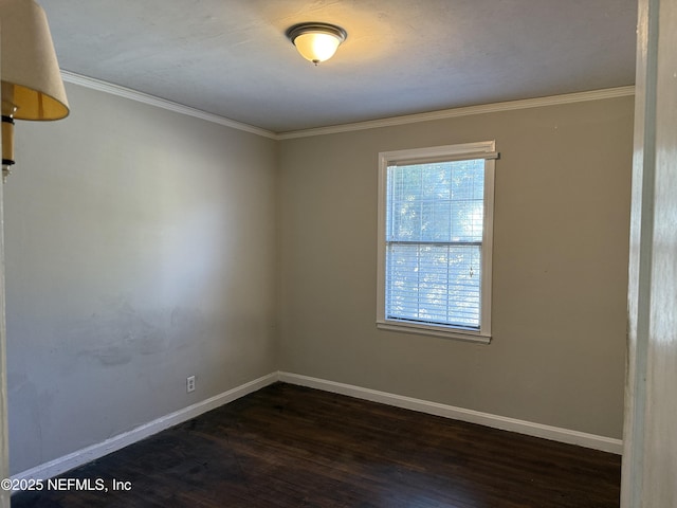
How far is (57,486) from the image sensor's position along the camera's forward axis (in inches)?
104

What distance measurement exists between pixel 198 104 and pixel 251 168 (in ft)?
2.86

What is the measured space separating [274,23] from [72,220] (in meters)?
1.78

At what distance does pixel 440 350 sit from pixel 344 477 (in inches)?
53.3

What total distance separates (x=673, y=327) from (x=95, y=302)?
10.4ft

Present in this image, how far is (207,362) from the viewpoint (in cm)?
378

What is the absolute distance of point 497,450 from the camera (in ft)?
10.2

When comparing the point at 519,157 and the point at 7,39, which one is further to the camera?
the point at 519,157

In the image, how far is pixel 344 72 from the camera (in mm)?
2713

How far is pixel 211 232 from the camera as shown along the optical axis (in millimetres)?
3756

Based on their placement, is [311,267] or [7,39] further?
[311,267]

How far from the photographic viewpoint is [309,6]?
1.93 m

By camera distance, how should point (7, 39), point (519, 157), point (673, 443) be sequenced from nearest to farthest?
point (673, 443)
point (7, 39)
point (519, 157)

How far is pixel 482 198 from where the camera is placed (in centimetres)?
342

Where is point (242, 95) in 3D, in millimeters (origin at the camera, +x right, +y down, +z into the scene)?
(-689, -1138, 3180)

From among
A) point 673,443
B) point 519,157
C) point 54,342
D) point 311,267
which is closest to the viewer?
point 673,443

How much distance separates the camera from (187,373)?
3600 millimetres

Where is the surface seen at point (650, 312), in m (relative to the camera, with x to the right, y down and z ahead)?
(0.39, 0.07, 0.56)

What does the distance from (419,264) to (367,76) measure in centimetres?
160

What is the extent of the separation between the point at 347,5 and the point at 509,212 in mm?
2040

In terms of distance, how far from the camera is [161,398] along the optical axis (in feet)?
11.1

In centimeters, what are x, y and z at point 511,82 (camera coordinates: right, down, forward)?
(112, -111, 285)
